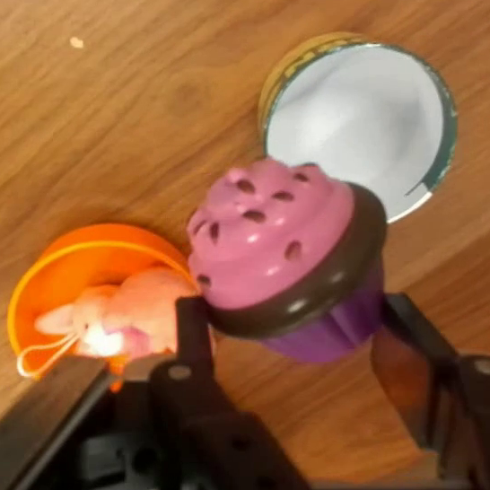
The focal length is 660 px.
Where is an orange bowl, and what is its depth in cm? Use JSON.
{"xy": [104, 251], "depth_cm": 29.2}
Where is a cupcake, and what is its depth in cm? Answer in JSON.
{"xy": [287, 224], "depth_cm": 15.1}
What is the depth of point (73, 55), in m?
0.276
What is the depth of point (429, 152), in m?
0.229
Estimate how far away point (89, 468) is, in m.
0.114
